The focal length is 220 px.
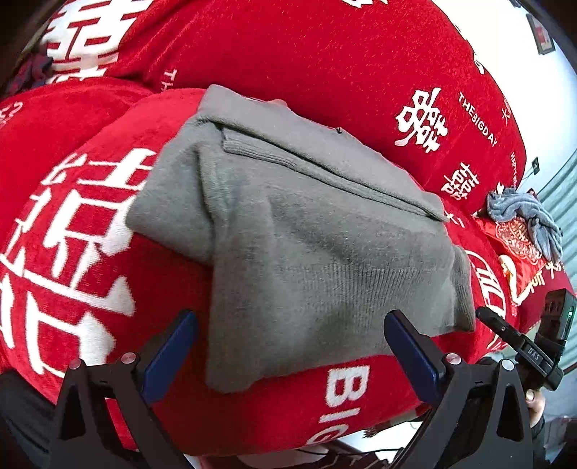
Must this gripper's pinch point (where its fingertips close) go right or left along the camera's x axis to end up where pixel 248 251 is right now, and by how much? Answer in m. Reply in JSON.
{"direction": "left", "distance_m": 0.023}

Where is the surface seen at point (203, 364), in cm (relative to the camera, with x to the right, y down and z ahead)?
(-4.9, 6.6, 10.6)

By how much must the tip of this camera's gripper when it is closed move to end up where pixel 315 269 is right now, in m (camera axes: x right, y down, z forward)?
(0.016, -0.020, 0.006)

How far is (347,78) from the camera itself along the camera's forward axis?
34.6cm

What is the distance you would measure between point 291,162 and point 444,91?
1.804ft

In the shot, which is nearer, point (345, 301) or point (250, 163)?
point (345, 301)

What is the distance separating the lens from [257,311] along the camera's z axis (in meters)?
0.114

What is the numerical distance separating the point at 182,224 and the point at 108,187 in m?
0.080

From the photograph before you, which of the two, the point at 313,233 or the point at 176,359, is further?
the point at 313,233

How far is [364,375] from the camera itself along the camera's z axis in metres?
0.149

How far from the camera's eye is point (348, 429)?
0.145 m

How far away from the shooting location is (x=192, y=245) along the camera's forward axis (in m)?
0.127

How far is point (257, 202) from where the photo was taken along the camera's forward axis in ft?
0.424

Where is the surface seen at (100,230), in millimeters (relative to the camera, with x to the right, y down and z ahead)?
(-128, -10, 109)

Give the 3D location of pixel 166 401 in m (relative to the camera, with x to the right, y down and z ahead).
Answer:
(-0.068, 0.084, 0.085)

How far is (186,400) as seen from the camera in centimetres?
9.1

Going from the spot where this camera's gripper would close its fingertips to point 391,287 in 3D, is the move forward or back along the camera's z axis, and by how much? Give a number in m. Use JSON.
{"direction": "forward", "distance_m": 0.021}

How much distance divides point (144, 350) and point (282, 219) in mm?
102

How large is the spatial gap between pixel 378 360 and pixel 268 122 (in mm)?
282

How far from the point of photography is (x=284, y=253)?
0.131 m

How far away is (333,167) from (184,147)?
0.159 m

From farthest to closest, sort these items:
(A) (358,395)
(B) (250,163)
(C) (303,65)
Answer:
(C) (303,65)
(B) (250,163)
(A) (358,395)

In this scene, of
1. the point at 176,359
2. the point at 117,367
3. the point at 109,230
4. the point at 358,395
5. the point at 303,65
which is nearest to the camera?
the point at 117,367

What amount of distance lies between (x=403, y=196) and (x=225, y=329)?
28.6 cm

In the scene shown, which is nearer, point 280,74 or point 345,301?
point 345,301

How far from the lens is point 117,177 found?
0.132 m

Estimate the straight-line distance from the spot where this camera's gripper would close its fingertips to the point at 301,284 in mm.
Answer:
14
